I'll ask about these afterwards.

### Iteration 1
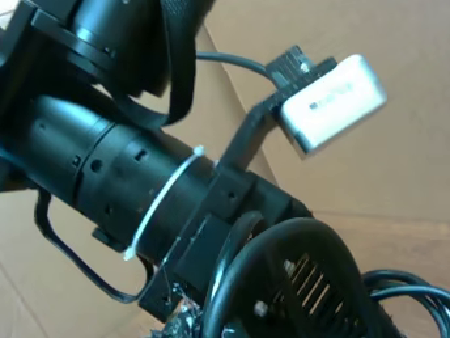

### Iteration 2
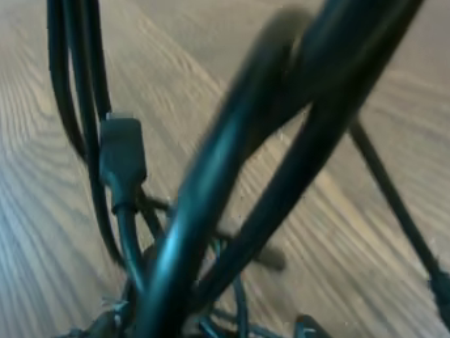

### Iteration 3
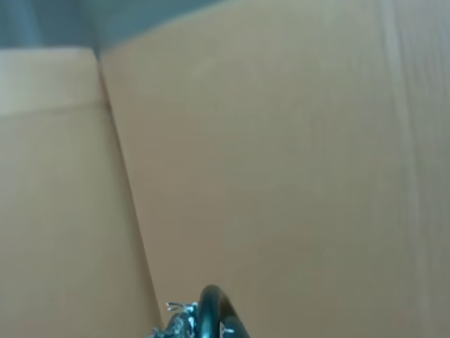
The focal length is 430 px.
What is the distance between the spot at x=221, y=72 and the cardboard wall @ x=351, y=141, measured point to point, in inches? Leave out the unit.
10.1
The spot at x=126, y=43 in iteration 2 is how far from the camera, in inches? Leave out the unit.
21.3
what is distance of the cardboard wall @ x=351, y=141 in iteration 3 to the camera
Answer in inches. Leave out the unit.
22.5
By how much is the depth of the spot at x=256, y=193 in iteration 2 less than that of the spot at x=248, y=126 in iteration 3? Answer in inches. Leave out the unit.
15.6
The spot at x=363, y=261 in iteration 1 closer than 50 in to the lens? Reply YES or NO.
YES.
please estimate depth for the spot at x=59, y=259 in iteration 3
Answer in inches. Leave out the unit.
39.1
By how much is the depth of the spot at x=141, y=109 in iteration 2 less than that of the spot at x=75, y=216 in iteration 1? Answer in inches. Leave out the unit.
18.4
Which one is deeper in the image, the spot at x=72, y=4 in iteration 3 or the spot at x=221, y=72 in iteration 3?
spot at x=72, y=4 in iteration 3
